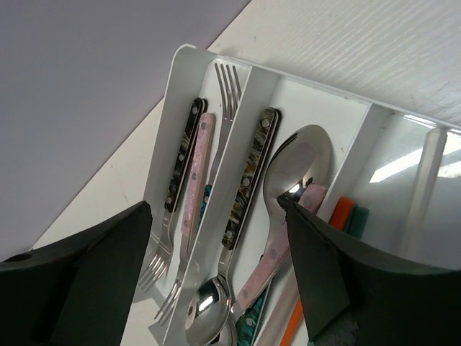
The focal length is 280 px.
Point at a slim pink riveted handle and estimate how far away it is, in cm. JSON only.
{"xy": [194, 194], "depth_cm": 26.0}
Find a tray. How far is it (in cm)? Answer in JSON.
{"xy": [370, 132], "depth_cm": 14.9}
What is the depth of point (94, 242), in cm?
9.0
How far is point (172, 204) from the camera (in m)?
0.283
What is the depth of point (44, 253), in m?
0.080
